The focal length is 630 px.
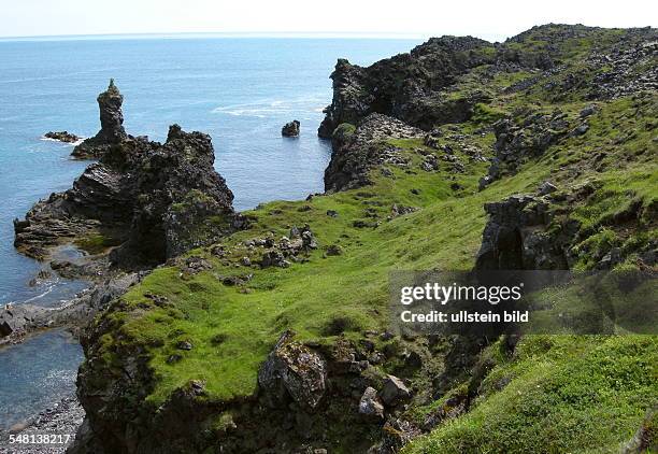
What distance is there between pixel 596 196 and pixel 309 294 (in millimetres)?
21653

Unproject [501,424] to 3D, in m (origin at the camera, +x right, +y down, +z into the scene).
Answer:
(5.80, 6.64, 21.06)

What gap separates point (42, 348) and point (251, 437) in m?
40.5

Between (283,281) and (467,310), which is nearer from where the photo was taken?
(467,310)

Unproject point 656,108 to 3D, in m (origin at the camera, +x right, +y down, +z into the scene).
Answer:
(27.84, -10.10, 53.25)

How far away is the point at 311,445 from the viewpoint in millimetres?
33250

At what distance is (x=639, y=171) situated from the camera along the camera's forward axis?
116 feet

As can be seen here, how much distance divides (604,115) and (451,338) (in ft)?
117

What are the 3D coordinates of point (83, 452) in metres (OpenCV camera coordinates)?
(-16.27, 14.92, 41.47)

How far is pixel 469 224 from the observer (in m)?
50.3

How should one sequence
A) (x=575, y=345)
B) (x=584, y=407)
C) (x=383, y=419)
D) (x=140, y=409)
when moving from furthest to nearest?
1. (x=140, y=409)
2. (x=383, y=419)
3. (x=575, y=345)
4. (x=584, y=407)

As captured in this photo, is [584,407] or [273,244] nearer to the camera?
[584,407]

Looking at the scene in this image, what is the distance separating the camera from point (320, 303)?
141 ft

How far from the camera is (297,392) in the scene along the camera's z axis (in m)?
33.9

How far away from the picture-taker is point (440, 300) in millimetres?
38125

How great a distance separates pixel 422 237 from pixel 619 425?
3574 cm

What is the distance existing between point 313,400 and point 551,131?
138ft

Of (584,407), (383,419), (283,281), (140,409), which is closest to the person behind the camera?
(584,407)

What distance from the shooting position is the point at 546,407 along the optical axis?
2100 centimetres

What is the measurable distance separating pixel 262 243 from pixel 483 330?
106 ft

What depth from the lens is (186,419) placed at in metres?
36.4

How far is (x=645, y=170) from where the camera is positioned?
35.4 meters

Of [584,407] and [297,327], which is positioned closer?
[584,407]
